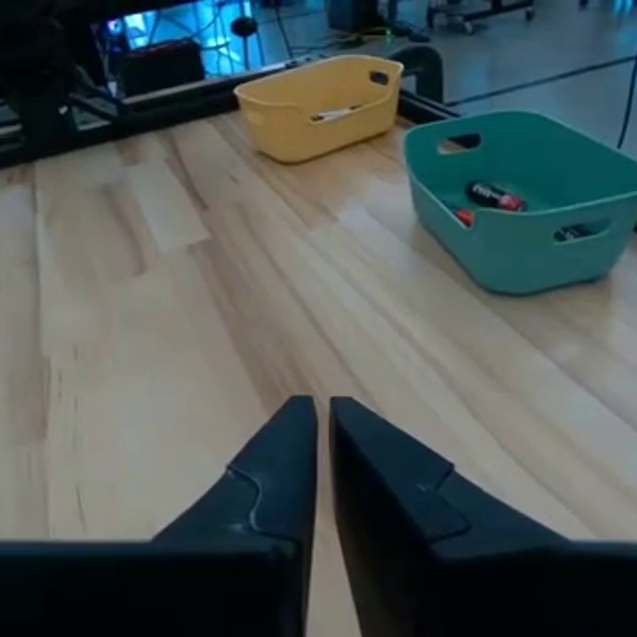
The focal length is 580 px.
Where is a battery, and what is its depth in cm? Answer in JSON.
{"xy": [482, 191], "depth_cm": 41.8}
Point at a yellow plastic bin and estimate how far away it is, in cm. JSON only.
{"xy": [353, 91], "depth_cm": 62.1}
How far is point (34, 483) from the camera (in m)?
0.276
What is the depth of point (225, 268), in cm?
41.3
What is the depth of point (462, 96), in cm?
317.4
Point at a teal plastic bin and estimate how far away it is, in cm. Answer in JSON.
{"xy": [542, 248], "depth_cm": 30.7}
